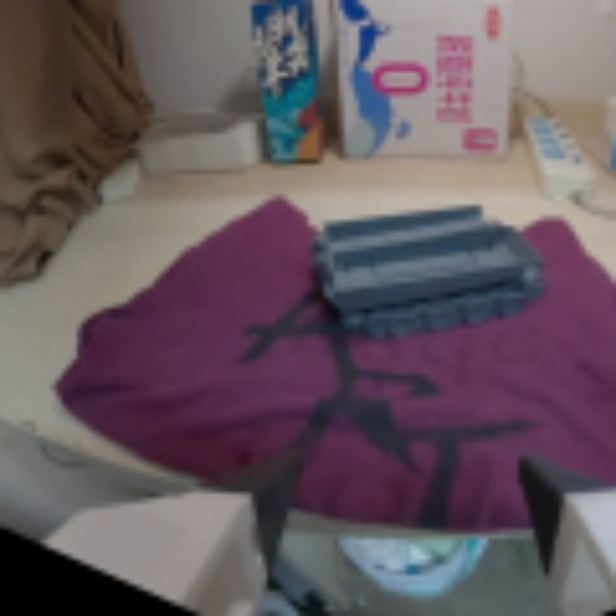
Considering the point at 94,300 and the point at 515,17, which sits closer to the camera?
the point at 94,300

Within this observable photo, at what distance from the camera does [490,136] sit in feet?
1.703

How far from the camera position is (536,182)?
0.483m

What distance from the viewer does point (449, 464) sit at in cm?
23.4

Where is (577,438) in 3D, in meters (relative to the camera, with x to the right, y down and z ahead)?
(0.152, 0.082, 0.220)

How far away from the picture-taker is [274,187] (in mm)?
563

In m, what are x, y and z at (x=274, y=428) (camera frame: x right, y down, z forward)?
(-0.023, 0.075, 0.272)

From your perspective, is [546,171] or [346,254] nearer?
[346,254]

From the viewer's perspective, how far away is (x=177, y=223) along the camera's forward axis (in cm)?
53.0

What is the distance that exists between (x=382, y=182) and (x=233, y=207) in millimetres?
186

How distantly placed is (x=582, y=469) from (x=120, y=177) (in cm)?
66.2

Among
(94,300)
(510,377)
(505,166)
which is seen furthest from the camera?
(505,166)

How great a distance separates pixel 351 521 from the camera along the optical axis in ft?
0.747

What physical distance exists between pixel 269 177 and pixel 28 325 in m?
0.369

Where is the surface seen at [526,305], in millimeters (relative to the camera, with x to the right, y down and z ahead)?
(163, 1, 312)

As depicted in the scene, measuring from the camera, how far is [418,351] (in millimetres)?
307

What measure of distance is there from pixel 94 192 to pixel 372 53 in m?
0.436

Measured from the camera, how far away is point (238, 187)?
581 millimetres

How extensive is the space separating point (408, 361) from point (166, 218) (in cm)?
37.9

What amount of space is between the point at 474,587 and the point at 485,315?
2.571ft

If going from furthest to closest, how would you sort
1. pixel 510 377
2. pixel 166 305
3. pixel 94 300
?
pixel 94 300, pixel 166 305, pixel 510 377

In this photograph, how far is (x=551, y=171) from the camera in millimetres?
435

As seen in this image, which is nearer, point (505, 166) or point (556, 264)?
point (556, 264)
